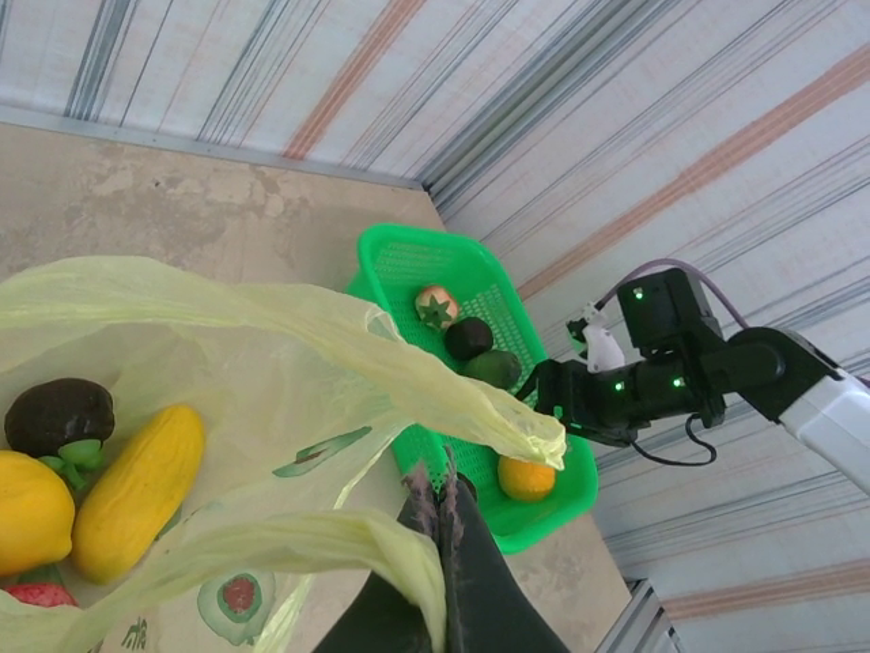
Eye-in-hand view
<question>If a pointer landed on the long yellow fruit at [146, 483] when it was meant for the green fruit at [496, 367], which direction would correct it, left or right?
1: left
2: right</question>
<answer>2</answer>
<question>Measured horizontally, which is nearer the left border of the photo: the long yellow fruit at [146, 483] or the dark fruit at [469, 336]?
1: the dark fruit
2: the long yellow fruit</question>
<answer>2</answer>
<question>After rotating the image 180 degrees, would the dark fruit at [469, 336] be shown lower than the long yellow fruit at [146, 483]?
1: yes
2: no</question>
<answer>1</answer>
